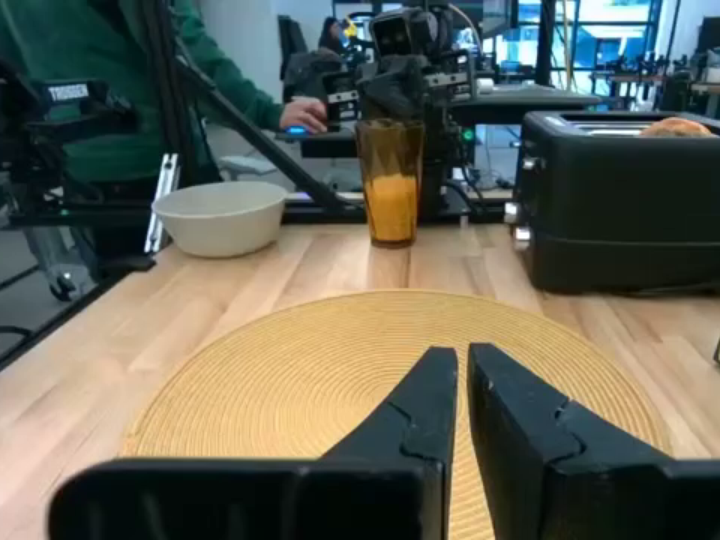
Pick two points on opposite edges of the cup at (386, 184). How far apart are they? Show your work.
Real size ≈ 7.1 cm
Edge pixels: (363, 184), (419, 184)
Size in pixels = 419 - 363 = 56 px
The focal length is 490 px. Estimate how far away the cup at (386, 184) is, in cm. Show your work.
Distance = focal length * real size / size in pixels = 490 * 7.1 / 56 = 62.1 cm
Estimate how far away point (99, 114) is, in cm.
65.9
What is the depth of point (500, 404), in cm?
8.3
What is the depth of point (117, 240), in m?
0.739
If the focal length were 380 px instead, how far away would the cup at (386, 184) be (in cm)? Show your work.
Distance = focal length * real size / size in pixels = 380 * 7.1 / 56 = 48.2 cm
